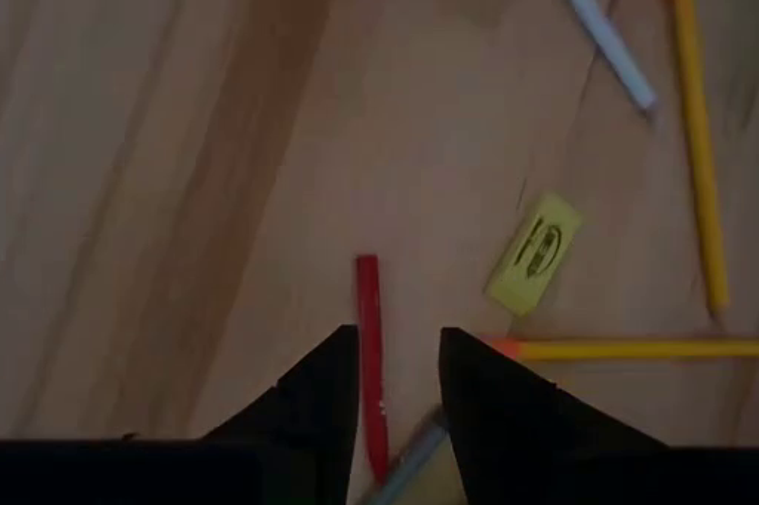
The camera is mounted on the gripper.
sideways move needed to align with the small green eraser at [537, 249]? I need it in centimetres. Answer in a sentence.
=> Compared with the fingertips, the small green eraser at [537, 249] sits off to the side by 6.0 centimetres right.
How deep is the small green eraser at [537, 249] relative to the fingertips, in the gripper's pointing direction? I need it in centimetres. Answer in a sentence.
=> The remaining forward travel before the fingers are even with the small green eraser at [537, 249] is 9.1 centimetres.
